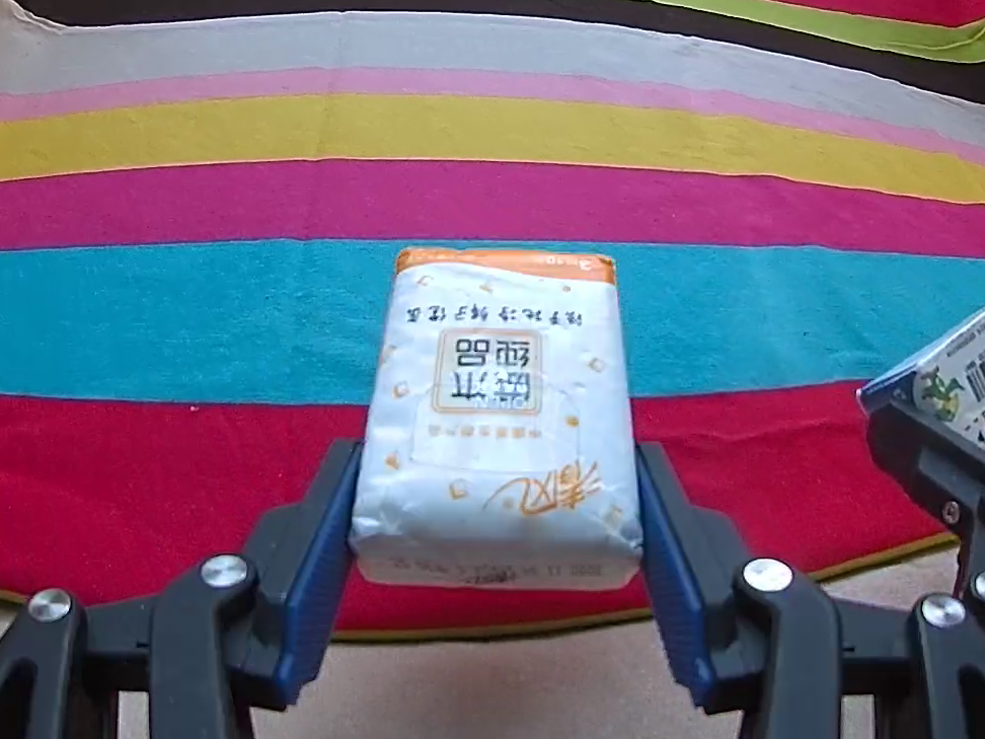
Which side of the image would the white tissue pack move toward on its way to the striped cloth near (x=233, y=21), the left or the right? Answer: left
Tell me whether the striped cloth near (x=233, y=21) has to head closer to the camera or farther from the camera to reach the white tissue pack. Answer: closer
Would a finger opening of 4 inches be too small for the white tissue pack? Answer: no
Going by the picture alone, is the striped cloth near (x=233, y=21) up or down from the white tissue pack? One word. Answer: up
